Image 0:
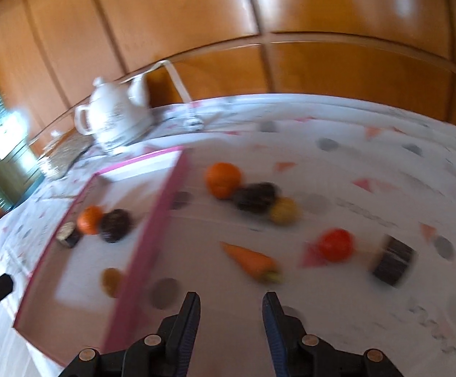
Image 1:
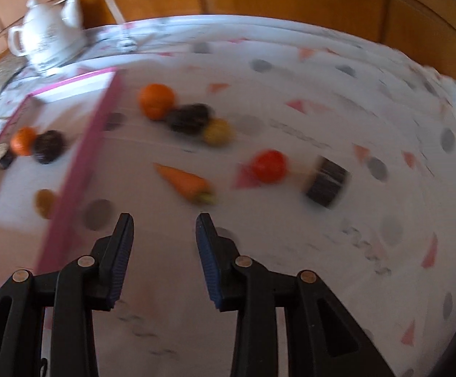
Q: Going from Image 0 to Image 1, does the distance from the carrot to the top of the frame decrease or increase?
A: Decrease.
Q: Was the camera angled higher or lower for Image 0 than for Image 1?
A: Higher.
